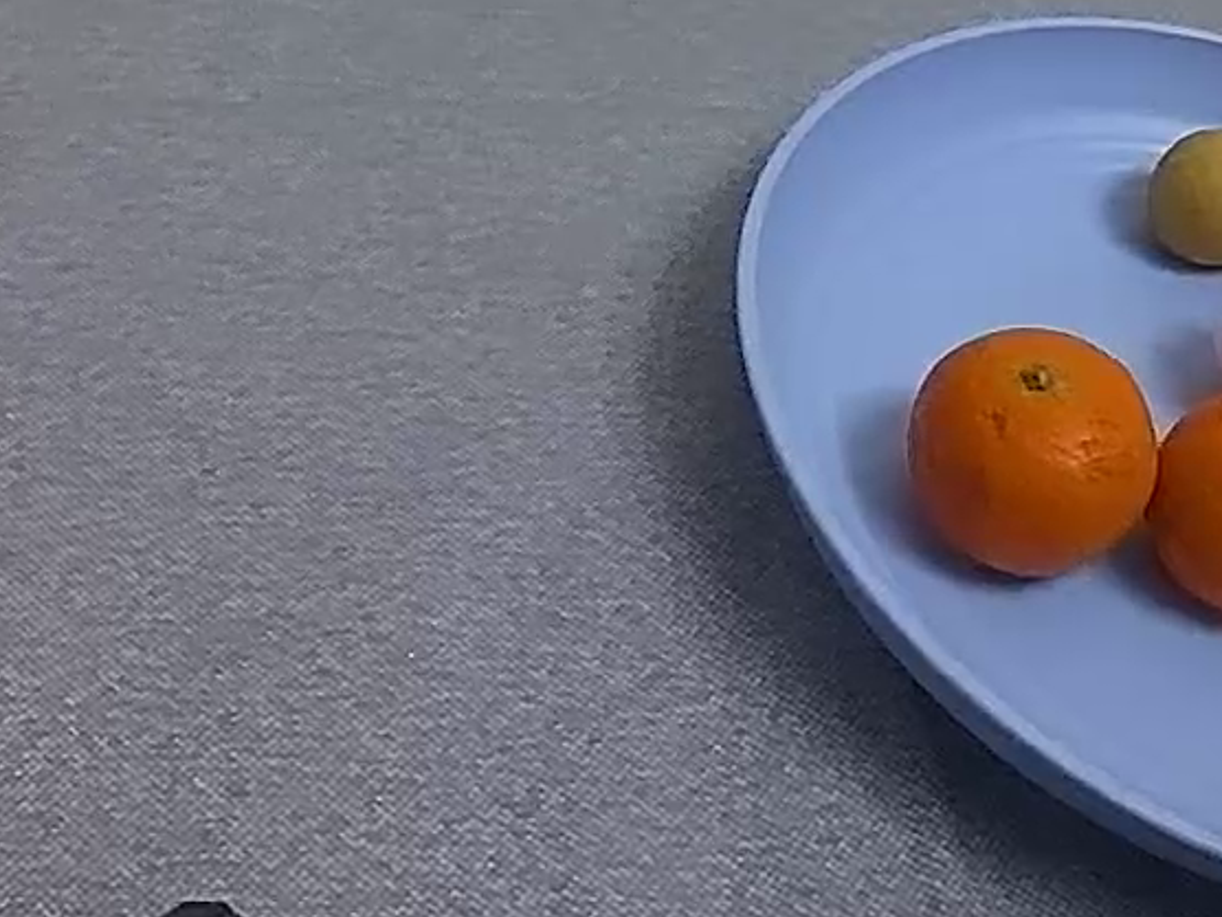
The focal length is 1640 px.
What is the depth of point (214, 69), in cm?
29.7
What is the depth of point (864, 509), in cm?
25.1
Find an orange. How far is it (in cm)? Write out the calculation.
Pixel: (1029, 421)
Endpoints: (1031, 328), (1031, 577)
Span in the image = 577 - 328 = 249 px
Real span: about 3.7 cm
Distance from the camera = focal length * real span / span in the image = 1640 * 3.7 / 249 = 24.4 cm
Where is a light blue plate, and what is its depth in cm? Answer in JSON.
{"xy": [957, 192], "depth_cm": 30.3}
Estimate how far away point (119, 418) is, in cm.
23.7
